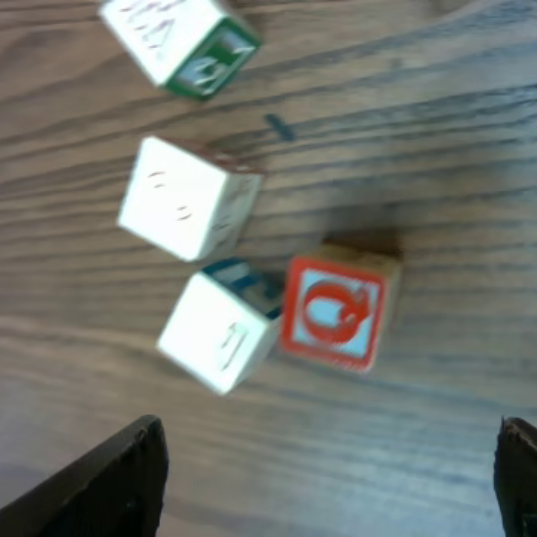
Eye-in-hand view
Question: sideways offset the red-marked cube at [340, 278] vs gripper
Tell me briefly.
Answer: 0.3 centimeters to the right or so.

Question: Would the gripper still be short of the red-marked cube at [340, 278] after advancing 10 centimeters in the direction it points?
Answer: Nope

